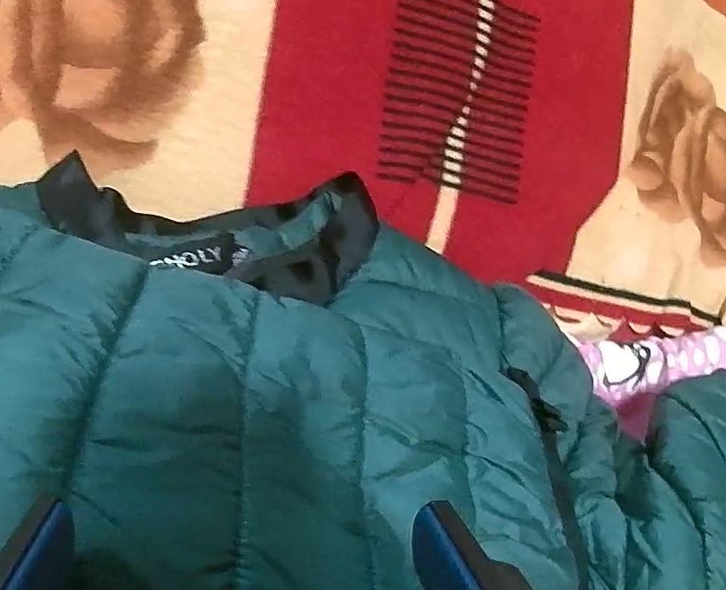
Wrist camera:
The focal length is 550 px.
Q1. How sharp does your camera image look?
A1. Somewhat soft and grainy

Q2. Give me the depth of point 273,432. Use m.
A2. about 0.175m

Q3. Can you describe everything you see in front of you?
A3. A teal-green quilted jacket with a dark collar lining and a label at the neck lies spread across a patterned cloth. The cloth is red and cream with brown rose designs and black stripes, and a bit of pink and white dotted fabric shows at the right. The two blue-and-black tips of your gripper are visible at the bottom.

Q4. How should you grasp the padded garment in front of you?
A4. Pinch a fold of the fabric gently and lift slowly, taking care not to snag the zipper or stitching.

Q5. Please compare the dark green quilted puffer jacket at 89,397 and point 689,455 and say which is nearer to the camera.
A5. the dark green quilted puffer jacket at 89,397

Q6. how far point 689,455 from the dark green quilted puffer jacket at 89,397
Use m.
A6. about 0.285m

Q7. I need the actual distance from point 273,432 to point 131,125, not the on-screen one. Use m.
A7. about 0.194m

